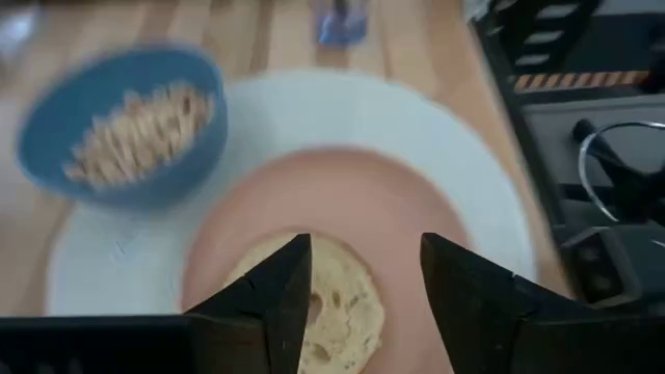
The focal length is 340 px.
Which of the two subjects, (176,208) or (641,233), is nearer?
(641,233)

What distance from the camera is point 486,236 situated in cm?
25.0

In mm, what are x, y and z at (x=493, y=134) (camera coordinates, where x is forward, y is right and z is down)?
(305, 143, -51)

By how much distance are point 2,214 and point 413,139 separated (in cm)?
37.2

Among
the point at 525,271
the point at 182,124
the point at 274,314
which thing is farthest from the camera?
the point at 182,124

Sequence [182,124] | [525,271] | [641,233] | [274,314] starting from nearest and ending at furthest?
[274,314]
[641,233]
[525,271]
[182,124]

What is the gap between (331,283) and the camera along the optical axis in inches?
8.48

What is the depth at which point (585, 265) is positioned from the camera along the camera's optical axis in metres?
0.223

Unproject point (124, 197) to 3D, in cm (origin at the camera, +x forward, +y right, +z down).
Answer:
(22.5, -14.3, 0.5)

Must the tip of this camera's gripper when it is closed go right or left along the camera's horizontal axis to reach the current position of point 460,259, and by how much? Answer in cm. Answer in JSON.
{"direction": "right", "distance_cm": 2.1}

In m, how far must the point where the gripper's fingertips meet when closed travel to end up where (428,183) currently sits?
0.156

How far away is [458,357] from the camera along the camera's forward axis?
81 mm

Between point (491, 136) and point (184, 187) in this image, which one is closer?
point (184, 187)

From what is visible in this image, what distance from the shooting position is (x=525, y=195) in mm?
269

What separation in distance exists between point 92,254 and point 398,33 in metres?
0.380

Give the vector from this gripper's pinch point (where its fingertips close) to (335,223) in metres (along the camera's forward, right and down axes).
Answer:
(0.158, -0.011, 0.007)

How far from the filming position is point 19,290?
0.258m

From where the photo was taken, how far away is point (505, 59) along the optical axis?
35.9cm

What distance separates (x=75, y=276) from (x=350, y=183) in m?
0.227

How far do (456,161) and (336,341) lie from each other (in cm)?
17.9

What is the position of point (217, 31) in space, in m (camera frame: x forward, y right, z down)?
(0.418, -0.148, -0.199)

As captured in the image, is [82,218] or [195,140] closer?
[195,140]

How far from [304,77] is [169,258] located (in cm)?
22.5

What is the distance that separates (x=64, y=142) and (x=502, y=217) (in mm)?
347

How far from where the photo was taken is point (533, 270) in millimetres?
235

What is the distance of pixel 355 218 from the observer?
268 millimetres

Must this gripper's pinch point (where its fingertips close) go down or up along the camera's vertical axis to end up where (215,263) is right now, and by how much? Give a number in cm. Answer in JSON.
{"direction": "down", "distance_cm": 3.3}
